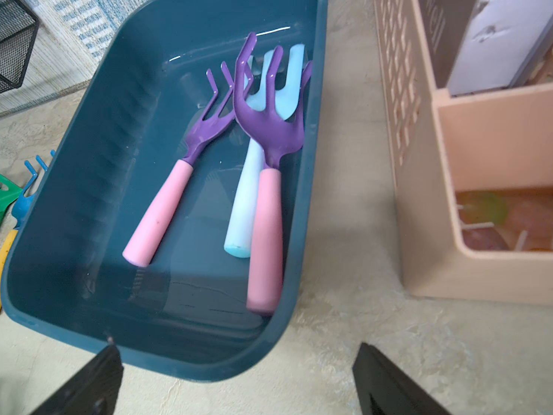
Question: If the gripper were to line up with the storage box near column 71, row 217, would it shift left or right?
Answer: left

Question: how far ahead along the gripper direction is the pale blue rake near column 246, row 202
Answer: 134 mm

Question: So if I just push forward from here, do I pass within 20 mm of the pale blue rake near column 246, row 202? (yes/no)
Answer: yes

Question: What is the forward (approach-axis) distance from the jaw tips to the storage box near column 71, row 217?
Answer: 162 mm

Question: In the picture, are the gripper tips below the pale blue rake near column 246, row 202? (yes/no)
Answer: yes

